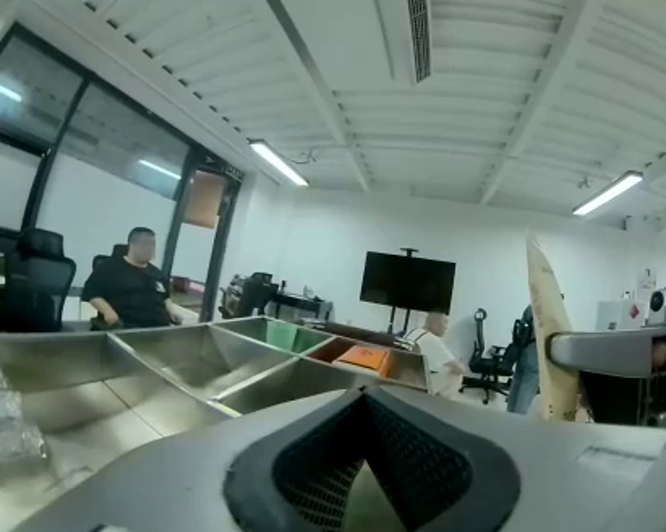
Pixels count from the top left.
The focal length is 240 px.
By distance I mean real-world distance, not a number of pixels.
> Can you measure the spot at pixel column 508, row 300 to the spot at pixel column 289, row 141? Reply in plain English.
Straight line: 3.88 m.
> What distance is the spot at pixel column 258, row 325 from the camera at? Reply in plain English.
Close to 0.62 m.
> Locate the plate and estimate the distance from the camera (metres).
I can't tell, because I don't see any plate.
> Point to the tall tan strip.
column 542, row 326
